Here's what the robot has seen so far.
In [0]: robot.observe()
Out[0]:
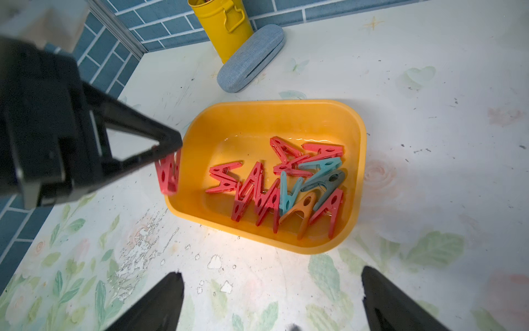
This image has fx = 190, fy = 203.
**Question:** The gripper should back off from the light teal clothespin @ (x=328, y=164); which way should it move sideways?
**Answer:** left

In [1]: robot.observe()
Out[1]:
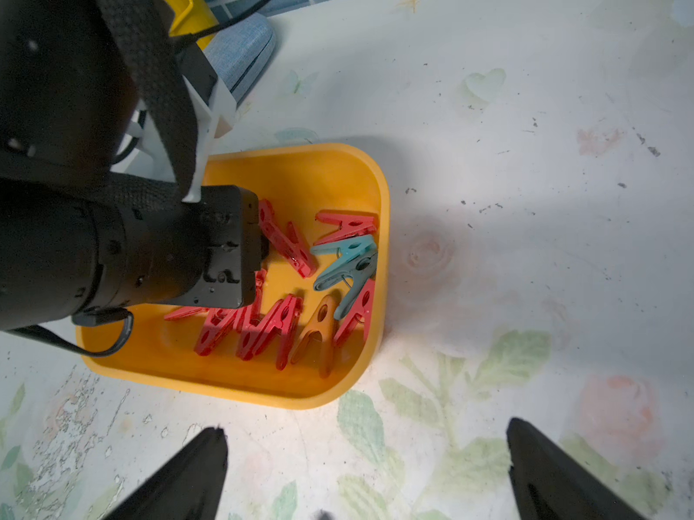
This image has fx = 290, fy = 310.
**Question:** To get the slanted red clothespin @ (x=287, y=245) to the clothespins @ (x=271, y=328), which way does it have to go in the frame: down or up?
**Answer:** down

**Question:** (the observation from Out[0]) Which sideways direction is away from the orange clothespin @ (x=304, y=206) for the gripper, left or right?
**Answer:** left

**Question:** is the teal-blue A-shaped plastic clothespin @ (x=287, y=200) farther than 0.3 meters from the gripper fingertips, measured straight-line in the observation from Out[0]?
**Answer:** no

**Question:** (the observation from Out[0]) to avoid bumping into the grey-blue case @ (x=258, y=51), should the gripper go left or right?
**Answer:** right

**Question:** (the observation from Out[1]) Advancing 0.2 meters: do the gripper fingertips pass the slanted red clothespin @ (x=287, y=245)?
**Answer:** yes

